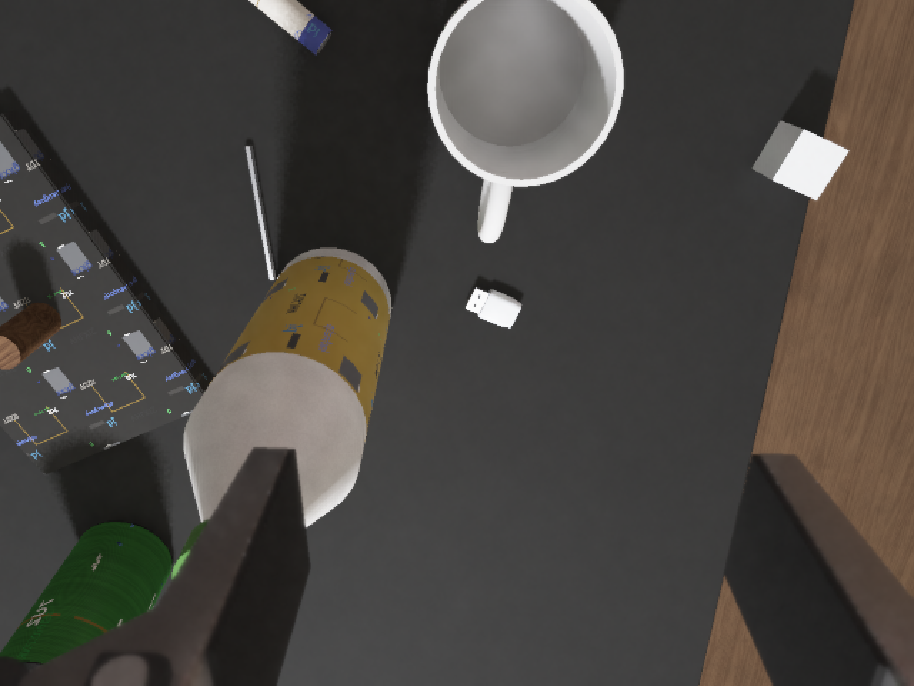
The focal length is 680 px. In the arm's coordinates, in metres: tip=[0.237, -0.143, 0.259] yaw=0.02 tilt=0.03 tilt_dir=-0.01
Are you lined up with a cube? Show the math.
Cube: at (800, 159)
Spot straight below the gripper: (472, 143)
Error right in the image ≈ 0.164 m
Error up in the image ≈ -0.002 m
Image right, in the arm's axes = (cos(yaw), sin(yaw)) = (cos(0.02), sin(0.02)) = (1.000, 0.020)
Image up, in the arm's axes = (-sin(yaw), cos(yaw)) = (-0.020, 1.000)
Move = error right × image right + error up × image up = 0.164 × (1.000, 0.020) + (-0.002) × (-0.020, 1.000) = (0.164, 0.001) m
Goal = tip + move = (0.237, -0.143) + (0.164, 0.001) = (0.401, -0.142) m
Length of the move = √(0.164² + 0.001²) = 0.164 m
Lined up (within 0.02 m)? 0.164 ≥ 0.02, so no
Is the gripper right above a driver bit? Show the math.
Driver bit: at (260, 210)
Spot straight below the gripper: (472, 143)
Error right in the image ≈ -0.118 m
Error up in the image ≈ -0.036 m
Image right, in the arm's axes = (cos(yaw), sin(yaw)) = (cos(0.02), sin(0.02)) = (1.000, 0.020)
Image up, in the arm's axes = (-sin(yaw), cos(yaw)) = (-0.020, 1.000)
Move = error right × image right + error up × image up = -0.118 × (1.000, 0.020) + (-0.036) × (-0.020, 1.000) = (-0.117, -0.038) m
Goal = tip + move = (0.237, -0.143) + (-0.117, -0.038) = (0.120, -0.181) m
Length of the move = √((-0.117)² + (-0.038)²) = 0.123 m
Lined up (within 0.02 m)? 0.123 ≥ 0.02, so no
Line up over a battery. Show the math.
Battery: at (297, 22)
Spot straight below the gripper: (472, 143)
Error right in the image ≈ -0.085 m
Error up in the image ≈ 0.060 m
Image right, in the arm's axes = (cos(yaw), sin(yaw)) = (cos(0.02), sin(0.02)) = (1.000, 0.020)
Image up, in the arm's axes = (-sin(yaw), cos(yaw)) = (-0.020, 1.000)
Move = error right × image right + error up × image up = -0.085 × (1.000, 0.020) + 0.060 × (-0.020, 1.000) = (-0.086, 0.058) m
Goal = tip + move = (0.237, -0.143) + (-0.086, 0.058) = (0.151, -0.085) m
Length of the move = √((-0.086)² + 0.058²) = 0.104 m
Lined up to begin with (within 0.02 m)? 0.104 ≥ 0.02, so no
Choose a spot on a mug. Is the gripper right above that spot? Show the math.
Mug: at (523, 93)
Spot straight below the gripper: (472, 143)
Error right in the image ≈ 0.026 m
Error up in the image ≈ 0.026 m
Image right, in the arm's axes = (cos(yaw), sin(yaw)) = (cos(0.02), sin(0.02)) = (1.000, 0.020)
Image up, in the arm's axes = (-sin(yaw), cos(yaw)) = (-0.020, 1.000)
Move = error right × image right + error up × image up = 0.026 × (1.000, 0.020) + 0.026 × (-0.020, 1.000) = (0.025, 0.027) m
Goal = tip + move = (0.237, -0.143) + (0.025, 0.027) = (0.262, -0.116) m
Length of the move = √(0.025² + 0.027²) = 0.037 m
Lined up (within 0.02 m)? 0.037 ≥ 0.02, so no
